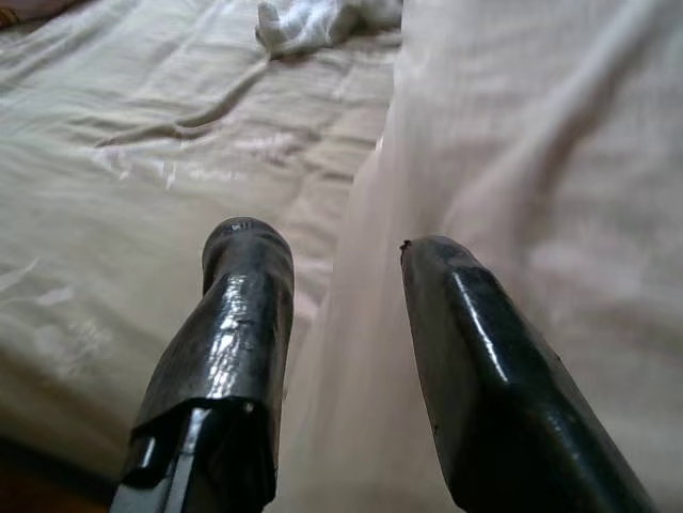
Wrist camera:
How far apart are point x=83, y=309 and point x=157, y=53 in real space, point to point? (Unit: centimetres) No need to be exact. That's roughly 45 cm.
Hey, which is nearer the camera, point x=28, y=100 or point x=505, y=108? The closer one is point x=505, y=108.
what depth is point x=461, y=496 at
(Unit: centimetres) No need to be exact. Somewhere near 7 cm.
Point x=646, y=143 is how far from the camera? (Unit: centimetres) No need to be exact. I'd estimate 24 cm.
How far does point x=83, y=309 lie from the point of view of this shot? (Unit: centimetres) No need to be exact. 37 cm from the camera.
